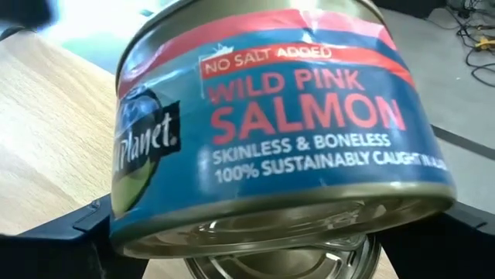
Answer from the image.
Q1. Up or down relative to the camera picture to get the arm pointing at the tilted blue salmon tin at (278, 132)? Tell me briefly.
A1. It's up.

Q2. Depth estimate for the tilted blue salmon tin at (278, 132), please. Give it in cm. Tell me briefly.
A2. It's about 5.0 cm away.

